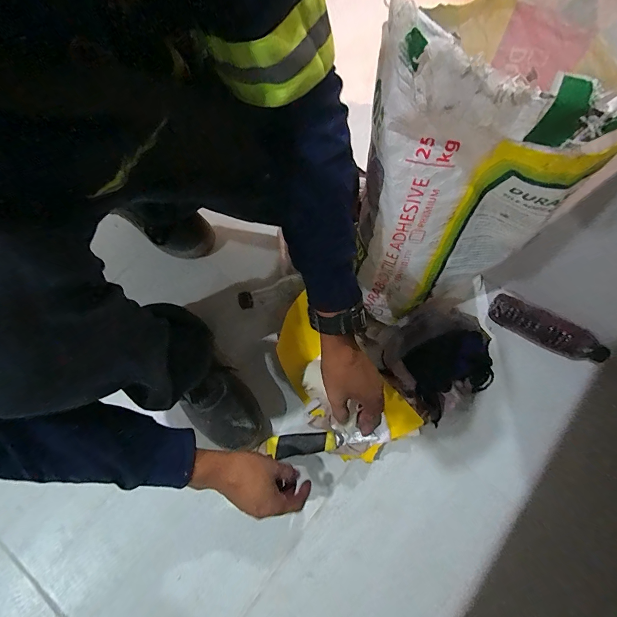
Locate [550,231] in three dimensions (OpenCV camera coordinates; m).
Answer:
(0.374, -0.120, 0.520)

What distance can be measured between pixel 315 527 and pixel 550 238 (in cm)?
61.4

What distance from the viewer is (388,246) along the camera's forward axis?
48.9 centimetres

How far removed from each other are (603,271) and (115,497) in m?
0.923

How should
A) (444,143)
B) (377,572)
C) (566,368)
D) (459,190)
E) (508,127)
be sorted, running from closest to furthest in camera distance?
1. (508,127)
2. (444,143)
3. (459,190)
4. (377,572)
5. (566,368)

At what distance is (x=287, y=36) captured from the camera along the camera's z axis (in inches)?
9.10

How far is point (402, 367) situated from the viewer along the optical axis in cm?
59.5

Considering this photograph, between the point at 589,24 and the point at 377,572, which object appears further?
the point at 377,572

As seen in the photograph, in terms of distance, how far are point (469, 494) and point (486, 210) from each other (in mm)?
485

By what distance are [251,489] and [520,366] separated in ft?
1.801

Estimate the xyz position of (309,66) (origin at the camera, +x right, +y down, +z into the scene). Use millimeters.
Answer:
(1, -182, 253)

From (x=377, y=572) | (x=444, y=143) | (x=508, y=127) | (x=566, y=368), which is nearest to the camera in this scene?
(x=508, y=127)

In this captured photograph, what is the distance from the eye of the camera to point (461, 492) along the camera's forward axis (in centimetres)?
59.4

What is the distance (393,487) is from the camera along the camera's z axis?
0.599 metres

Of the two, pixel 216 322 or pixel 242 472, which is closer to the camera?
pixel 242 472

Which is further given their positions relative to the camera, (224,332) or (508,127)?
(224,332)

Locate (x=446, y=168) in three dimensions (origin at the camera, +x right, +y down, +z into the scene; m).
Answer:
(0.154, -0.157, 0.376)

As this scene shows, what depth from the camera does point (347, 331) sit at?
15.95 inches

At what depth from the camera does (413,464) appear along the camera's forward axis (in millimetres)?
609

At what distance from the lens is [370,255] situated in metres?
0.541

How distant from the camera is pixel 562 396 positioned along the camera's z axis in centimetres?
65.2

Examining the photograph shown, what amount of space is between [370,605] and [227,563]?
0.246 meters

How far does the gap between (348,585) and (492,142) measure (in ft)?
2.200
